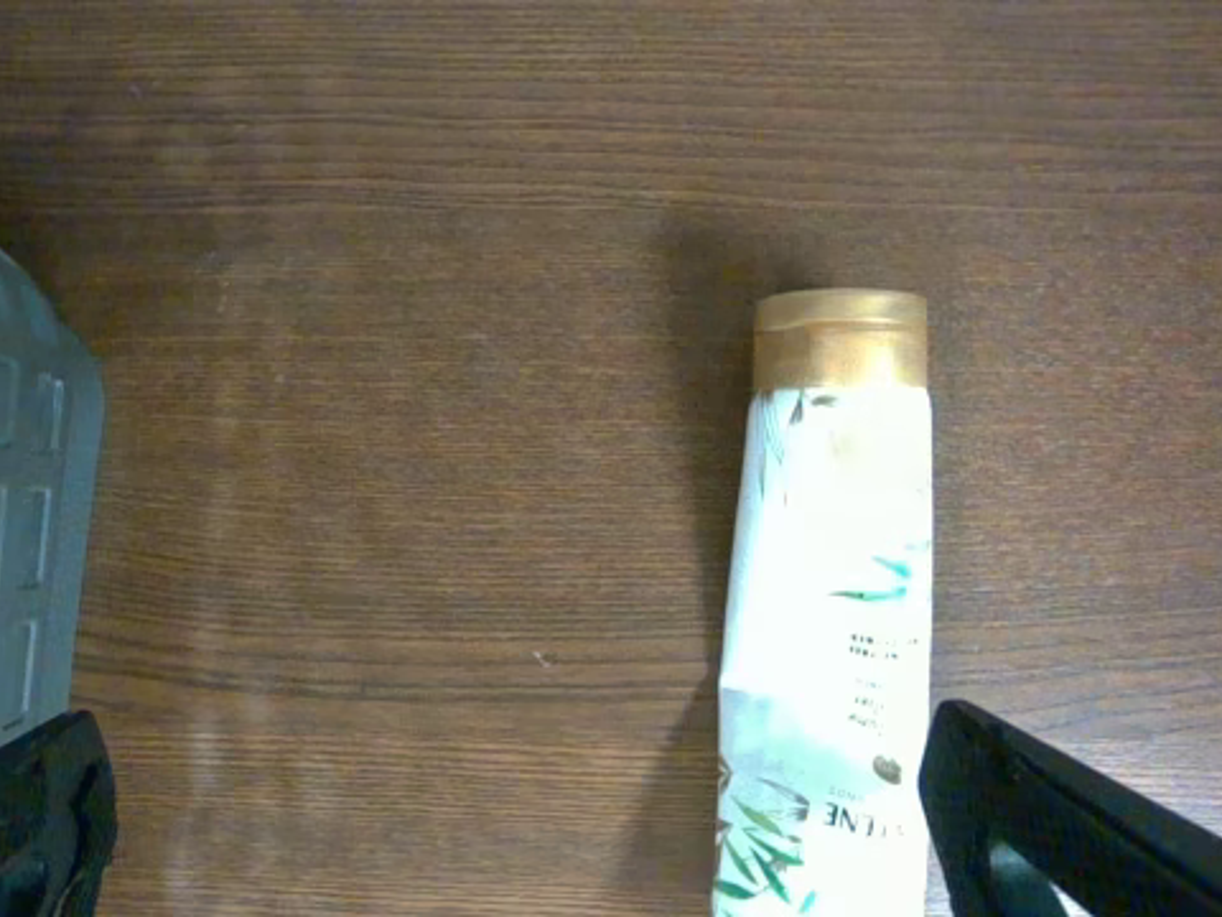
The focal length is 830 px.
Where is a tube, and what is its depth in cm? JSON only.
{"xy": [828, 632], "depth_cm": 23.9}
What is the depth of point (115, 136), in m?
0.288
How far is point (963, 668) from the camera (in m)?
0.259
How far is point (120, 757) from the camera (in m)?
0.269
